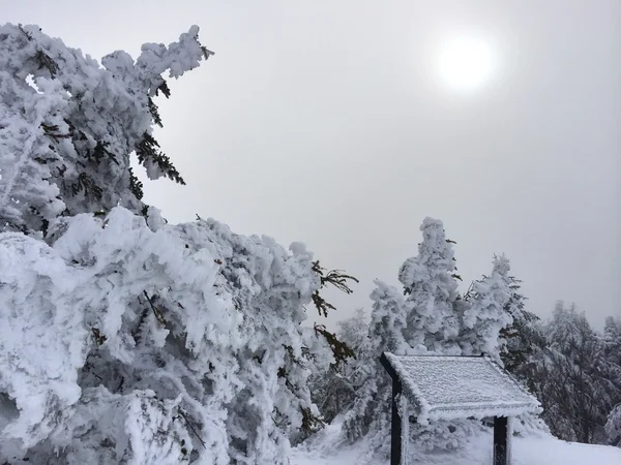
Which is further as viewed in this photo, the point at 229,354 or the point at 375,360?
the point at 375,360

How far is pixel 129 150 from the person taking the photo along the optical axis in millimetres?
5914

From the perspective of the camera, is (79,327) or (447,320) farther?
(447,320)

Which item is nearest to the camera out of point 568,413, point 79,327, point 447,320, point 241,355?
point 79,327

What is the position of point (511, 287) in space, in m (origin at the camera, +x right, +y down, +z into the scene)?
(10.96, 3.01, 21.92)

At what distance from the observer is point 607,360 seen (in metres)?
28.2

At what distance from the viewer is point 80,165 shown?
5.37 metres

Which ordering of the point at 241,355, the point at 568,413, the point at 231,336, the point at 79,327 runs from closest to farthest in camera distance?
the point at 79,327 < the point at 231,336 < the point at 241,355 < the point at 568,413

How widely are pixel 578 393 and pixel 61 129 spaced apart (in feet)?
105

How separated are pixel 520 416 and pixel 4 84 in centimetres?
1633

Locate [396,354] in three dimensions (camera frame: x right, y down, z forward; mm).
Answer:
(2149, 3049, 10016)

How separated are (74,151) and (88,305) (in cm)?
246

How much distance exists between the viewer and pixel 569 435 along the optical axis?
27.4 metres

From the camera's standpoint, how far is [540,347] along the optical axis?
1047 inches

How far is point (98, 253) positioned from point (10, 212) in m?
1.36

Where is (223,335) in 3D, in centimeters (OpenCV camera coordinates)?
(-82, 97, 378)

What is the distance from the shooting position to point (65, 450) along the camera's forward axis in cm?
340

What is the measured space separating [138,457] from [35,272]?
1.54m

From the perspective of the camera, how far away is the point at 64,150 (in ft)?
15.4

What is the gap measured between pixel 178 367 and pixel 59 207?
200cm

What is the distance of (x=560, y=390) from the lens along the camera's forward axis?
86.1 ft

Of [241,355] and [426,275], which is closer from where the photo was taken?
[241,355]

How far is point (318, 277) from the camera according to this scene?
5129mm
